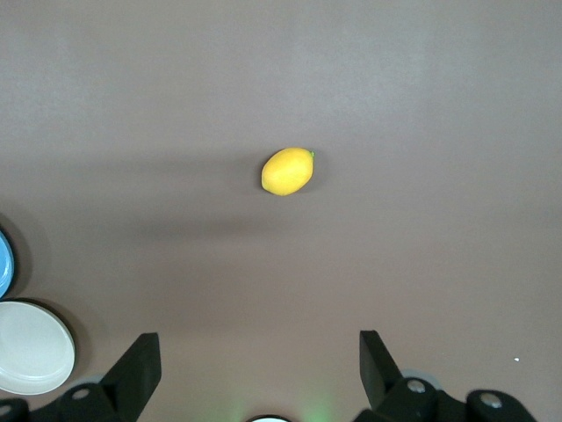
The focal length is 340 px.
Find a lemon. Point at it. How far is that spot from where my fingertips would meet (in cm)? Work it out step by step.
Where the fingertips would meet: pixel (260, 336), depth ≈ 16.4 cm
Lemon: pixel (286, 171), depth ≈ 49.6 cm
Ahead = object depth - fingertip depth = 49.6 - 16.4 = 33.2 cm
Right of the fingertips ≈ 1.6 cm
Down from the fingertips ≈ -11.9 cm
Straight-line distance = sqrt(ahead^2 + right^2 + down^2) = sqrt(33.2^2 + 1.6^2 + (-11.9)^2) = 35.3 cm
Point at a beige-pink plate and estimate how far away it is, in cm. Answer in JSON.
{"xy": [31, 347], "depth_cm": 63.8}
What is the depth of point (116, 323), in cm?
63.5
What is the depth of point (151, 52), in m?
0.50
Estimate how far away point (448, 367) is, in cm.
65.0
